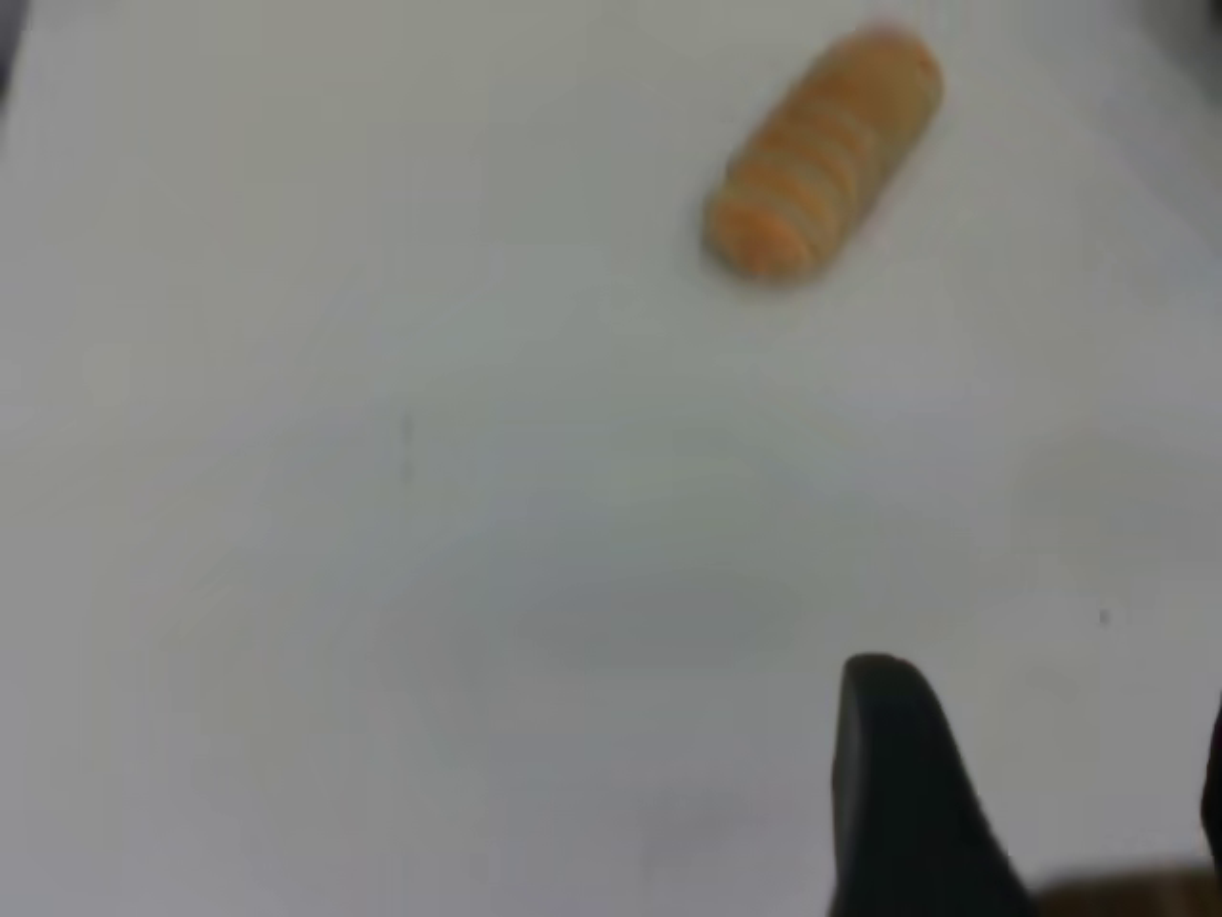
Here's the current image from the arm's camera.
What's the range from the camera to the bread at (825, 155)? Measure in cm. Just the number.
52.2
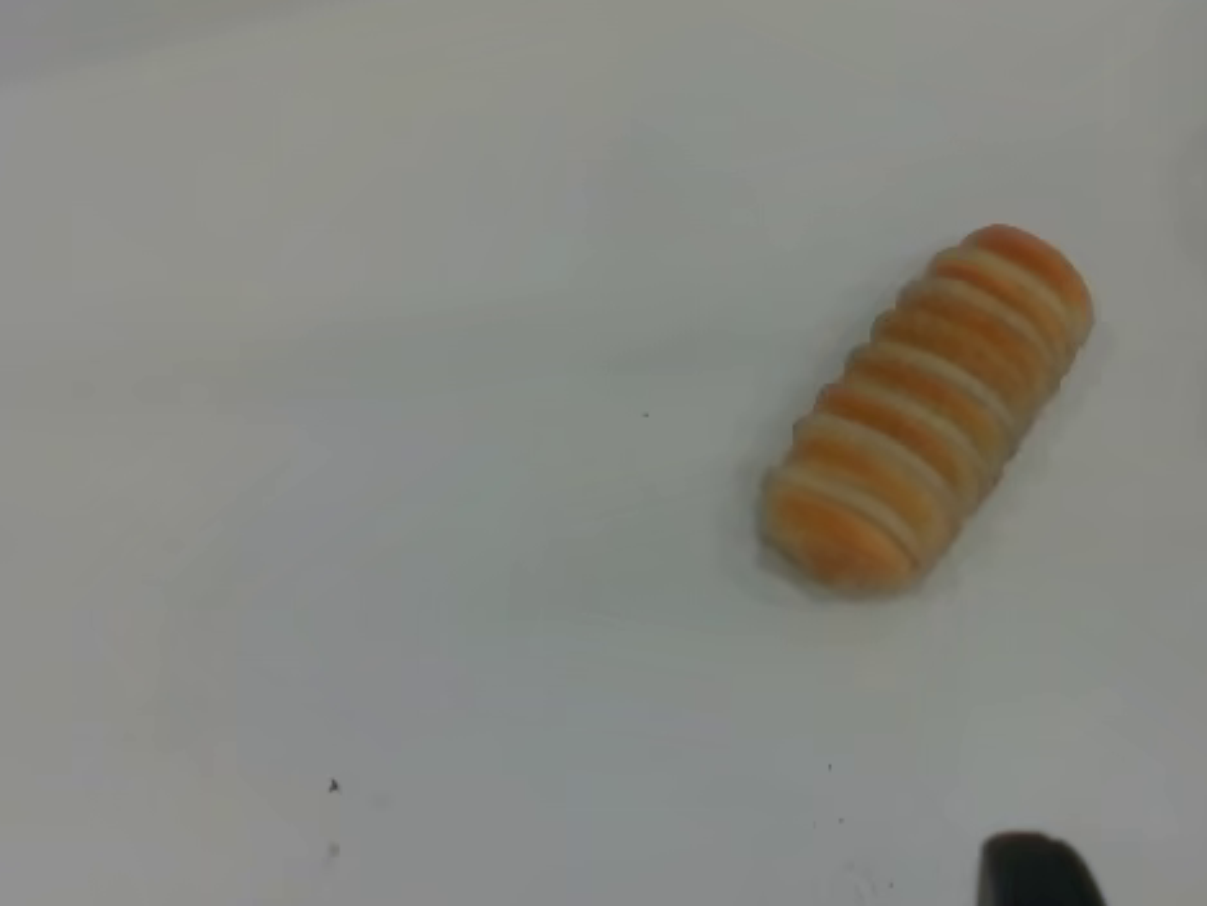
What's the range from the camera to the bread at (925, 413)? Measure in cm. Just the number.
50.6
